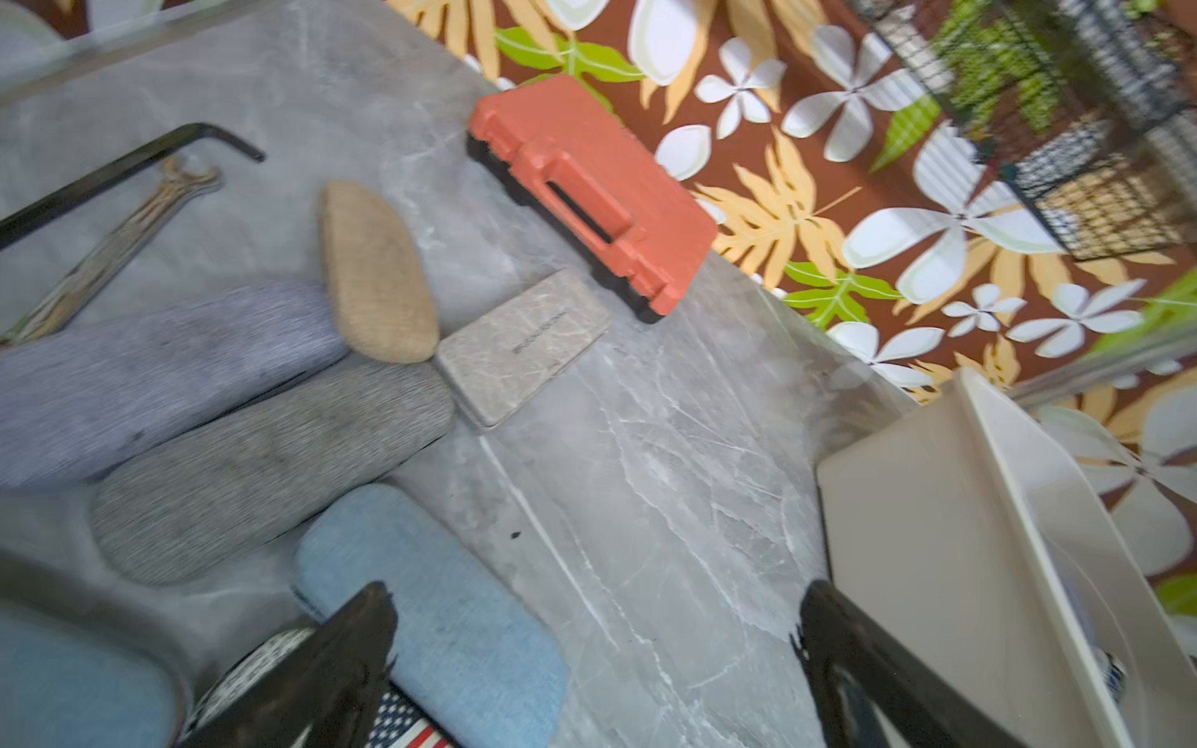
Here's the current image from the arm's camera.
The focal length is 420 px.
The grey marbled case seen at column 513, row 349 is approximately 66 millimeters in width.
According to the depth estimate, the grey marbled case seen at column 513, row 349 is 315 millimeters from the camera.
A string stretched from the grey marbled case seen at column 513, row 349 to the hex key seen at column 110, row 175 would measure 258 millimeters.
